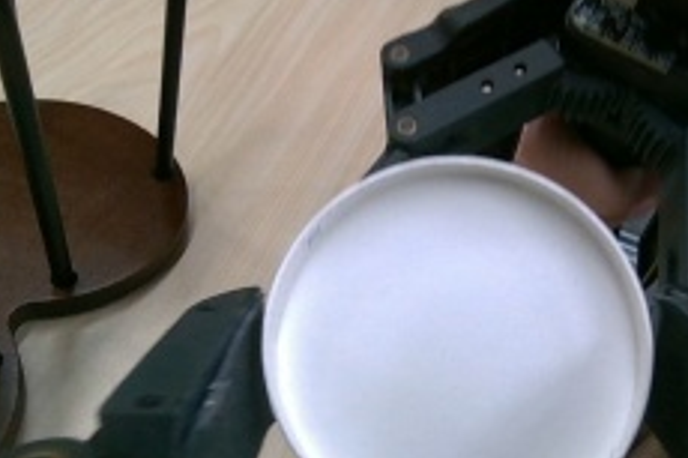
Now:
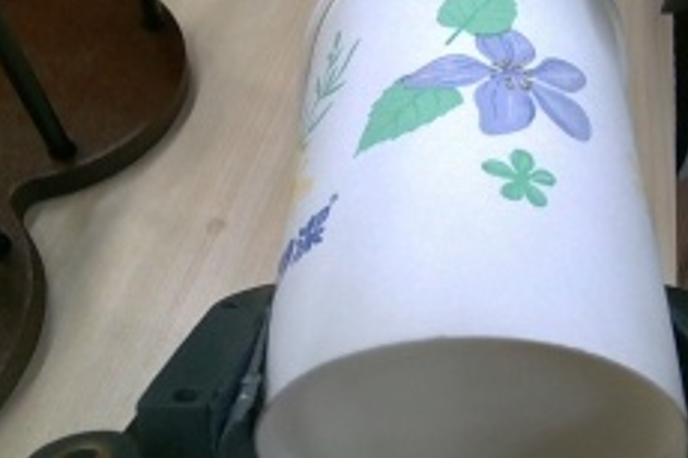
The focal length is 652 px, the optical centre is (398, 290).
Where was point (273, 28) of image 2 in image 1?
[265, 190]
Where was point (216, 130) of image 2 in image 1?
[202, 276]
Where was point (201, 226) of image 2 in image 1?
hidden
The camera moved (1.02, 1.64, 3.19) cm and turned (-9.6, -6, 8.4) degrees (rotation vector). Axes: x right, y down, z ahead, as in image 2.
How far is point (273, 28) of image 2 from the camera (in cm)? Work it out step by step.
Match in image 1: (265, 190)
Lens distortion: small
Corrected for the turn = (265, 190) rotated by (9.6, 6, -8.4) degrees = (310, 94)
Disparity in y = 94 - 28 = 66 px
Pixels from centre = 94 - 290 = -196 px
Depth = (focal length * move down - pixels from centre * move ahead) / disparity = (652 * 1.64 - (-196) * 3.19) / 66 = (1069.28 - (-625.24)) / 66 = 1694.52 / 66 = 25.7 cm
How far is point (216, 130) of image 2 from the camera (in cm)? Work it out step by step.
Match in image 1: (202, 276)
Lens distortion: small
Corrected for the turn = (202, 276) rotated by (9.6, 6, -8.4) degrees = (264, 191)
Disparity in y = 191 - 130 = 61 px
Pixels from centre = 191 - 290 = -99 px
Depth = (focal length * move down - pixels from centre * move ahead) / disparity = (652 * 1.64 - (-99) * 3.19) / 61 = (1069.28 - (-315.81)) / 61 = 1385.09 / 61 = 22.7 cm
